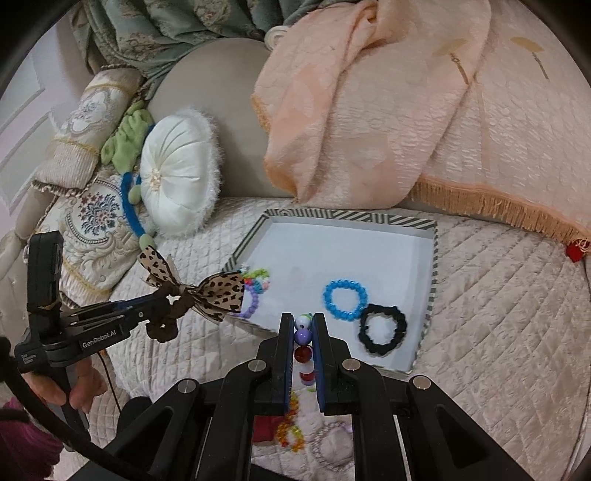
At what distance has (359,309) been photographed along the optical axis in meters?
0.287

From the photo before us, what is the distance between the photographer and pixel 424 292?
271 mm

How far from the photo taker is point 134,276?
0.593 metres

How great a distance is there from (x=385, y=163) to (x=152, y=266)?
1.209ft

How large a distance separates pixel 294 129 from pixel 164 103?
23.18 inches

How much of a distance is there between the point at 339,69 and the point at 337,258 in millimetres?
333

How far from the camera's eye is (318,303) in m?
0.320

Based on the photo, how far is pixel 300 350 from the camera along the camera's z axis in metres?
0.114

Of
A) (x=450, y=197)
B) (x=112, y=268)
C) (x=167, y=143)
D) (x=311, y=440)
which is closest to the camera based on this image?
(x=311, y=440)

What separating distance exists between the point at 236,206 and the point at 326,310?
17.69 inches

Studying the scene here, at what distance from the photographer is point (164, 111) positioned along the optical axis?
0.574 metres

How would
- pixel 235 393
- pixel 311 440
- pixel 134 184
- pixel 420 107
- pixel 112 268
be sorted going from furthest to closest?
pixel 134 184 → pixel 112 268 → pixel 420 107 → pixel 311 440 → pixel 235 393

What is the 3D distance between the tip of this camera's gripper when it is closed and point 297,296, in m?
0.213

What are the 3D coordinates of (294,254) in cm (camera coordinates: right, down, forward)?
(-0.4, -1.4, 40.0)

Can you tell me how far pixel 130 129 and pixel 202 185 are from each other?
54.6cm

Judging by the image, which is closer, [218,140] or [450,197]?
[450,197]

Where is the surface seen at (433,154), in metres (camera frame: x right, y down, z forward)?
(0.204, -0.162, 0.269)

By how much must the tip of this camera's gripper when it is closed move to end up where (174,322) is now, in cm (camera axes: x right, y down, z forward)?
(-13.7, 3.0, 9.2)

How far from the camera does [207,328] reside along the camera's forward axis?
1.193 feet

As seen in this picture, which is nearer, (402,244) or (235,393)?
(235,393)

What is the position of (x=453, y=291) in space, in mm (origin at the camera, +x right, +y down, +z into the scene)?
(212, 39, 257)

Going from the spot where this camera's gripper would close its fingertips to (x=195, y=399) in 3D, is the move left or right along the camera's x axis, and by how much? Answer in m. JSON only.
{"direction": "left", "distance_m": 0.032}

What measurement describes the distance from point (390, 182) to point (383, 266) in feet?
0.463

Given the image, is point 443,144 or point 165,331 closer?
point 165,331

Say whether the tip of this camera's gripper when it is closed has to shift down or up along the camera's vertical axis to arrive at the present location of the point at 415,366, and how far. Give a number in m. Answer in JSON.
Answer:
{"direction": "down", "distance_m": 0.085}

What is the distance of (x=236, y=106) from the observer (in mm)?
445

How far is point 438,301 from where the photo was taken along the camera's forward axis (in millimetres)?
259
